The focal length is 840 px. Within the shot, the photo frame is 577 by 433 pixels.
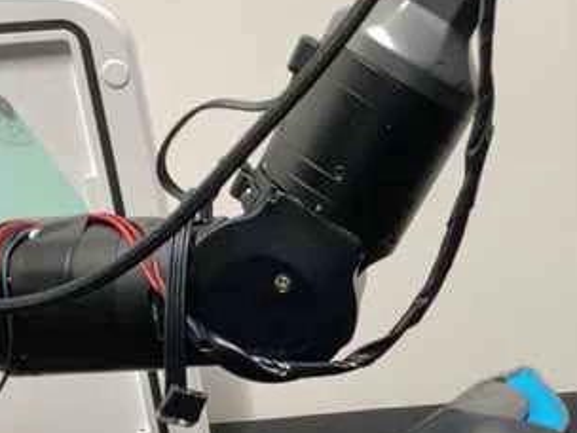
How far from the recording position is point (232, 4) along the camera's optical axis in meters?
0.72

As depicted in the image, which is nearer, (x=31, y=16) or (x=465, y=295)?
(x=31, y=16)

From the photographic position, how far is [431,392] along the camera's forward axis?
2.460ft

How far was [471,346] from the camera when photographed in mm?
738

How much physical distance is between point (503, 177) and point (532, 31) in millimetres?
119

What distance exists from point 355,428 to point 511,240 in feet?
0.70

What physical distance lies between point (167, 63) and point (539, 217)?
334 millimetres

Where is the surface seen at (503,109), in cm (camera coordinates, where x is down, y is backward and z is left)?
(-9.0, -70.5, -17.9)

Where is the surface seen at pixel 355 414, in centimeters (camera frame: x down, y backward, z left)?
(18.0, -75.8, -6.0)

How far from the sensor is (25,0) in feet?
1.81

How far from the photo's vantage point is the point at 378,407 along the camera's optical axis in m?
0.76

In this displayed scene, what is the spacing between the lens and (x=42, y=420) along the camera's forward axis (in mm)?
580

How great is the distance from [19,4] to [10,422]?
260 millimetres

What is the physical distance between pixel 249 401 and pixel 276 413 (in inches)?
1.04

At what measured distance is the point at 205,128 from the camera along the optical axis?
73.9 cm

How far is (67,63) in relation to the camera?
1.845 ft

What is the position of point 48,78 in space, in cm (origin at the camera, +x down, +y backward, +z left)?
(-8.2, -56.1, 14.4)

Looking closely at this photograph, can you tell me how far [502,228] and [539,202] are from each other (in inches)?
1.55

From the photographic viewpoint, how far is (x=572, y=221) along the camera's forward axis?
28.00 inches
